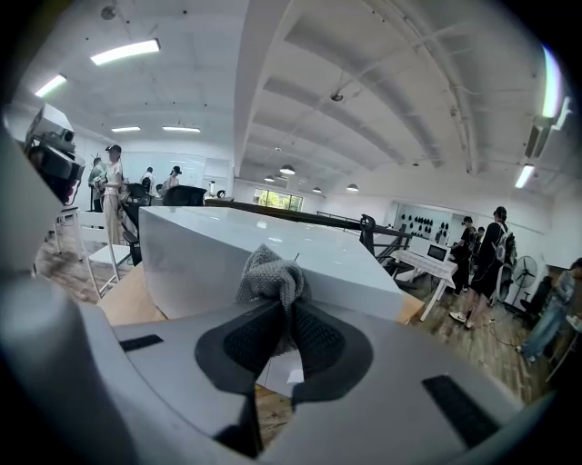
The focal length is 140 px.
Question: What's the camera depth reading for the grey knitted cloth? I need it in m. Round it. (Use "N/A" if it's out of view.)
Answer: Approximately 0.1 m.

